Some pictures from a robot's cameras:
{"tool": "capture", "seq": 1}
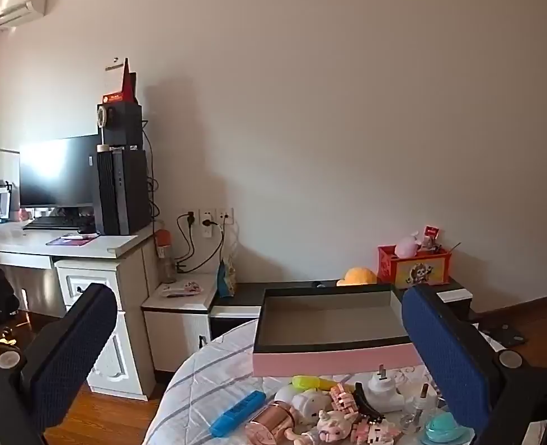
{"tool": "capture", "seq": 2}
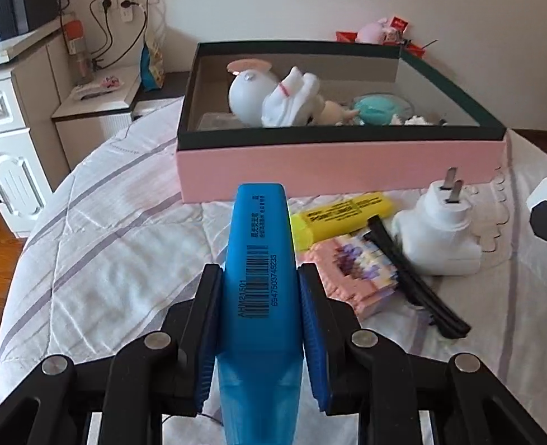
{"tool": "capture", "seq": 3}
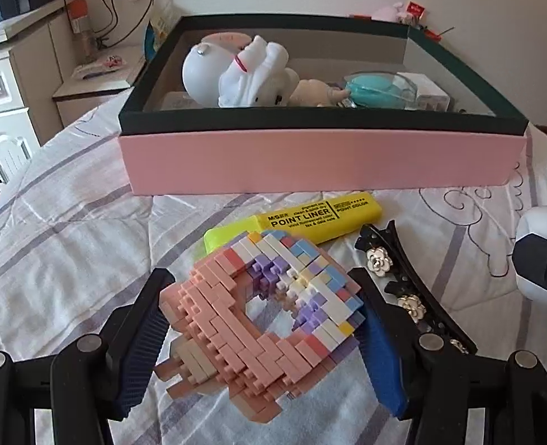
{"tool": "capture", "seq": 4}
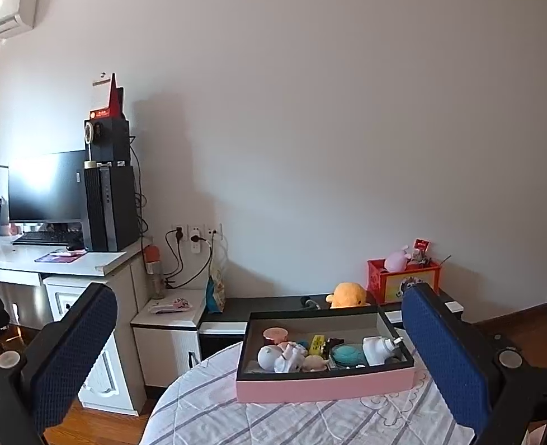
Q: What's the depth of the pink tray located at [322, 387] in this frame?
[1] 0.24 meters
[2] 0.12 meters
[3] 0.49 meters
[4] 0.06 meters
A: [3] 0.49 meters
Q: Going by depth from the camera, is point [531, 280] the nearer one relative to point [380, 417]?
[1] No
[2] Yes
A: [1] No
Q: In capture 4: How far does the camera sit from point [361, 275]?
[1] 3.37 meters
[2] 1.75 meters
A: [2] 1.75 meters
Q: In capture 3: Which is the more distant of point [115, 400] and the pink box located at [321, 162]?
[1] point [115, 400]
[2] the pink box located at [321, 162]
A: [2] the pink box located at [321, 162]
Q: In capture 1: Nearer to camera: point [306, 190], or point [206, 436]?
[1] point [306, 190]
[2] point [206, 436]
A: [2] point [206, 436]
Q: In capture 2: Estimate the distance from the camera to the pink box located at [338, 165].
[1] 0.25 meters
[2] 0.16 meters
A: [1] 0.25 meters
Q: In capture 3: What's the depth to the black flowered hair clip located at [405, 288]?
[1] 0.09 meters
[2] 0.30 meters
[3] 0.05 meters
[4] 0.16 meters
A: [4] 0.16 meters
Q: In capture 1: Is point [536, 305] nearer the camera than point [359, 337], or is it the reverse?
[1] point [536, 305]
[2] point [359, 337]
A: [2] point [359, 337]
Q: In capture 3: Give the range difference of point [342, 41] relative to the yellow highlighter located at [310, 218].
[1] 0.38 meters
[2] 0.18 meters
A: [2] 0.18 meters
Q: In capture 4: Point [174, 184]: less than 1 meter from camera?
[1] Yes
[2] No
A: [2] No
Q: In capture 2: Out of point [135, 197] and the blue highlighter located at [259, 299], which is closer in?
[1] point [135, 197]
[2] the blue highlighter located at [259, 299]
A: [2] the blue highlighter located at [259, 299]
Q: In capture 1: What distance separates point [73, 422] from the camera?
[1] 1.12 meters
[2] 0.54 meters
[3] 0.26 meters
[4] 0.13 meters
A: [1] 1.12 meters
